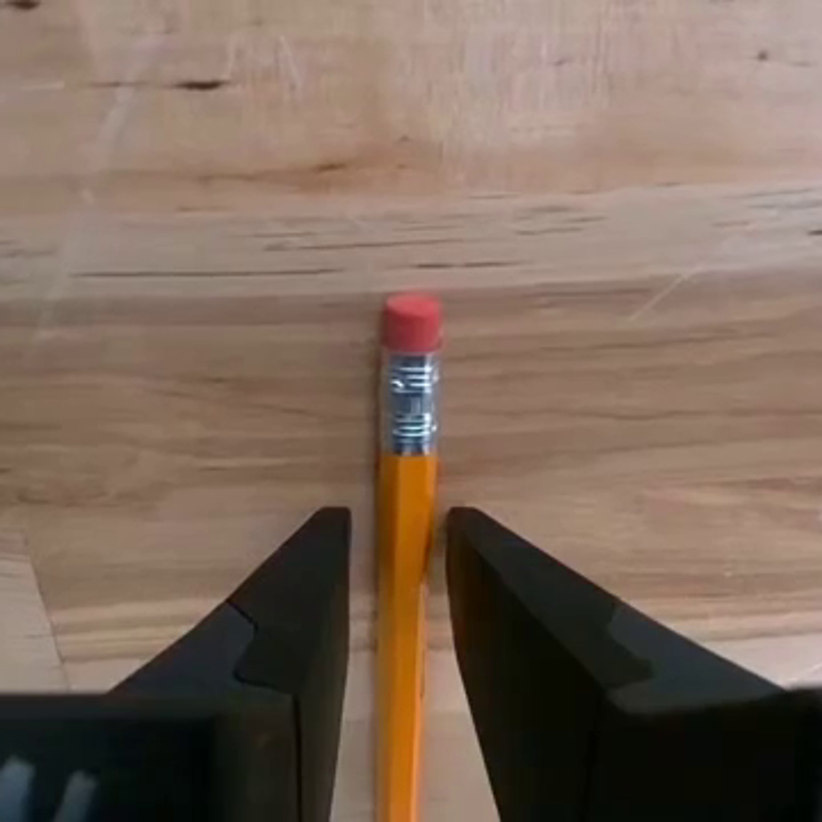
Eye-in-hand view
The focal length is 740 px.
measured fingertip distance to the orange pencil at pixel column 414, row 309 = 3.5cm
